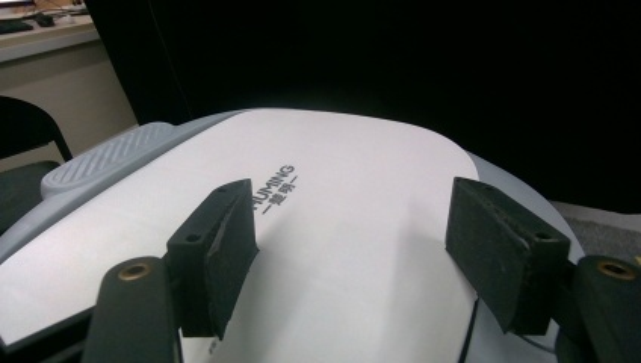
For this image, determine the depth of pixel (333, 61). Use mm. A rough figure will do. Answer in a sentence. The depth is 1096 millimeters.
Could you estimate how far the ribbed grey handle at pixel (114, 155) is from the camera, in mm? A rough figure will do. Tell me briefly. Roughly 164 millimeters from the viewpoint.
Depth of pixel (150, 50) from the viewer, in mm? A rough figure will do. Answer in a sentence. It's 1277 millimeters away.
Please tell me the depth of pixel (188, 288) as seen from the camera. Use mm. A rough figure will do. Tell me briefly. Estimated at 68 millimeters.
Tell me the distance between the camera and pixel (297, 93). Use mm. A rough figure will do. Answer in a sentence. The camera is 1231 millimeters from pixel (297, 93).
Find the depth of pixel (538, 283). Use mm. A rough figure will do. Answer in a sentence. It's roughly 68 millimeters from the lens.
